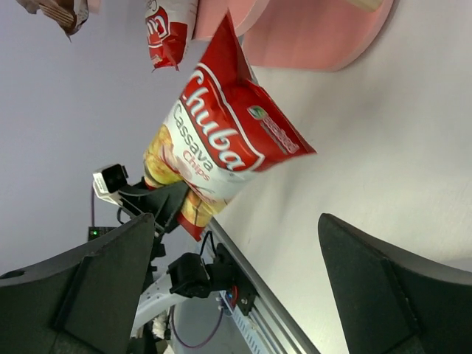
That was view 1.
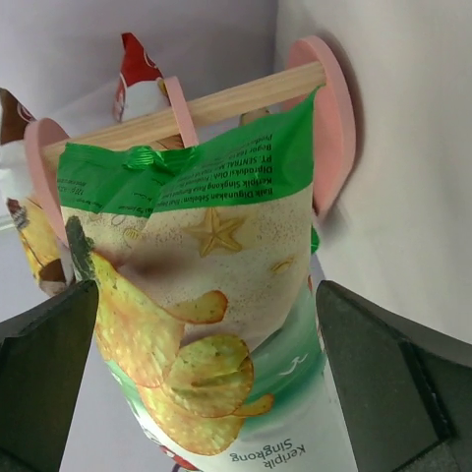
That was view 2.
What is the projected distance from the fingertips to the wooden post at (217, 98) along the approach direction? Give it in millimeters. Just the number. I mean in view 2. 297
